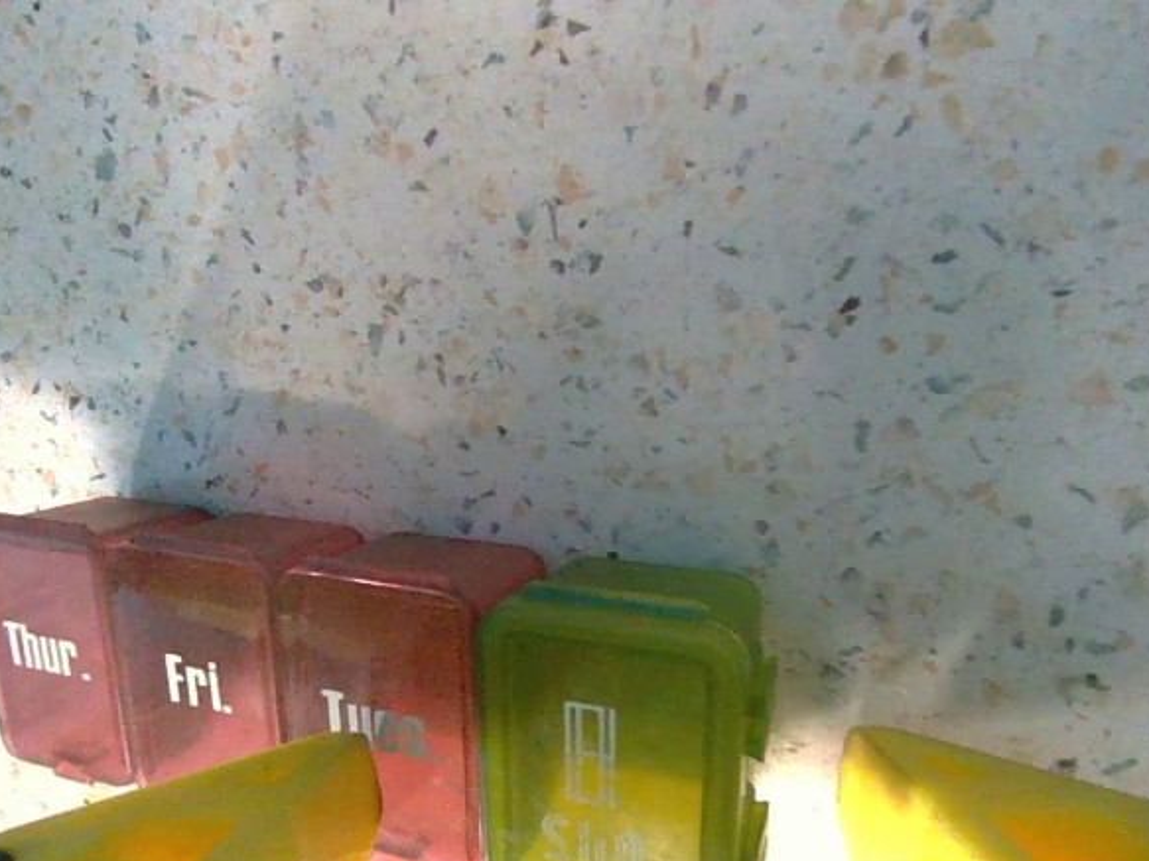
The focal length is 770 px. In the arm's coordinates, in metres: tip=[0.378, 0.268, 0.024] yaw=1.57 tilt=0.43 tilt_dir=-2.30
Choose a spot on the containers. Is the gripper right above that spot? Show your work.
Containers: pixel (385, 690)
Going straight down, the gripper lands at: (605, 767)
Gap right in the image ≈ -0.024 m
Gap up in the image ≈ 0.011 m
Image right, in the arm's axes = (cos(yaw), sin(yaw)) = (cos(1.57), sin(1.57)) = (0.001, 1.000)
Image up, in the arm's axes = (-sin(yaw), cos(yaw)) = (-1.000, 0.001)
Move = gap right × image right + gap up × image up = -0.024 × (0.001, 1.000) + 0.011 × (-1.000, 0.001) = (-0.011, -0.024) m
Goal = tip + move = (0.378, 0.268) + (-0.011, -0.024) = (0.367, 0.244) m
Distance to move = √((-0.011)² + (-0.024)²) = 0.026 m
Lined up (within 0.02 m)? 0.026 ≥ 0.02, so no
